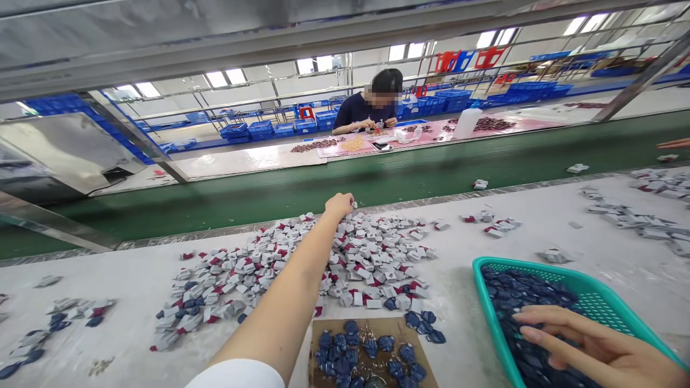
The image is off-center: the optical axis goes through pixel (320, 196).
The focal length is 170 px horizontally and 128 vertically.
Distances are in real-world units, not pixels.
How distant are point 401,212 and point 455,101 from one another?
15.761 feet

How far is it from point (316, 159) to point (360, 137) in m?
0.40

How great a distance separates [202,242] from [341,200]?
1.354 ft

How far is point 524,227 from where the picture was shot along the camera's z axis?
0.38m

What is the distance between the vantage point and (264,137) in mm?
3657

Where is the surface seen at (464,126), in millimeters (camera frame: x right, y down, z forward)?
(672, -435, 796)

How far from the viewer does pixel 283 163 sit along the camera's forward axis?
2.709 ft

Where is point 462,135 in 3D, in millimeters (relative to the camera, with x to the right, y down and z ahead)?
(675, -392, 816)

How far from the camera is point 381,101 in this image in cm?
105.9

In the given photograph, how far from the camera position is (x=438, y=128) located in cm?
99.3

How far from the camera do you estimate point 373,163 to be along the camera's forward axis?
74.5 cm

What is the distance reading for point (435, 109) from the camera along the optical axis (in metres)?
3.61

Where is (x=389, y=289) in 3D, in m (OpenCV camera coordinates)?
(0.117, 0.213, 0.293)

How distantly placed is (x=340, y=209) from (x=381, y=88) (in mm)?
963

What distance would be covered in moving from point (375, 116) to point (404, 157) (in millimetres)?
615

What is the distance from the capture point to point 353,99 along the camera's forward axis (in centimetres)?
108.9

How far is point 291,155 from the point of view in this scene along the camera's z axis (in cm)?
93.1
